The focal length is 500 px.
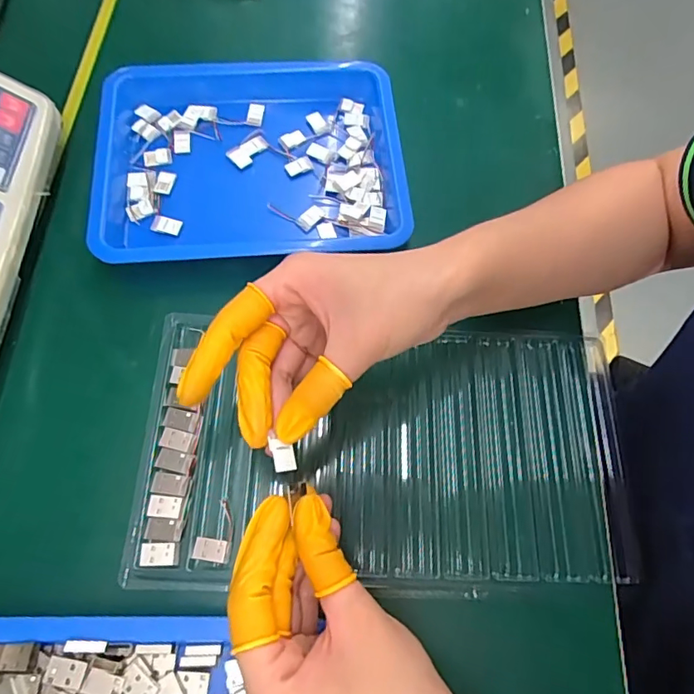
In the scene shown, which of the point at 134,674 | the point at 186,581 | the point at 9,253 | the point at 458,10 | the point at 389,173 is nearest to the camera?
the point at 134,674

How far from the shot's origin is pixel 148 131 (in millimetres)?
385

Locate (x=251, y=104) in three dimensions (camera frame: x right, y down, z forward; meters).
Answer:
(-0.077, -0.194, 0.400)

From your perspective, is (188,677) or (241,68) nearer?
(188,677)

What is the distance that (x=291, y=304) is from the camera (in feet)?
0.800

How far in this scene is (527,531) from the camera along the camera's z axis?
0.975 ft

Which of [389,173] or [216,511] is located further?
[389,173]

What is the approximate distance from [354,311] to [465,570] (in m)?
0.164

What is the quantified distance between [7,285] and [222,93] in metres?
0.217

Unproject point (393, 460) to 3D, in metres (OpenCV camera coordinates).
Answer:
(0.029, 0.071, 0.315)

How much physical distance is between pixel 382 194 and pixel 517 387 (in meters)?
0.171

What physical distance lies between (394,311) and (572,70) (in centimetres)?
164.3

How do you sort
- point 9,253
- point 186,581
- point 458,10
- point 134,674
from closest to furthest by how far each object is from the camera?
point 134,674
point 186,581
point 9,253
point 458,10

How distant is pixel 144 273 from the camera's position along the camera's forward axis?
0.343 meters

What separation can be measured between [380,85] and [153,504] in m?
0.345

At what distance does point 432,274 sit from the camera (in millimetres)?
241

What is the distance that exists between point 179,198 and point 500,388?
0.265 metres

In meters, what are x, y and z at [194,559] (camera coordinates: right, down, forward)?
(-0.084, 0.118, 0.277)

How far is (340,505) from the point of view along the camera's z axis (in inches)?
11.68

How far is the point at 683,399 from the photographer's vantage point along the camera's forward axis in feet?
0.867

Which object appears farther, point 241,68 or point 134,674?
point 241,68

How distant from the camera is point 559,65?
4.984 feet

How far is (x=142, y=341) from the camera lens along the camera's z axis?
1.089ft
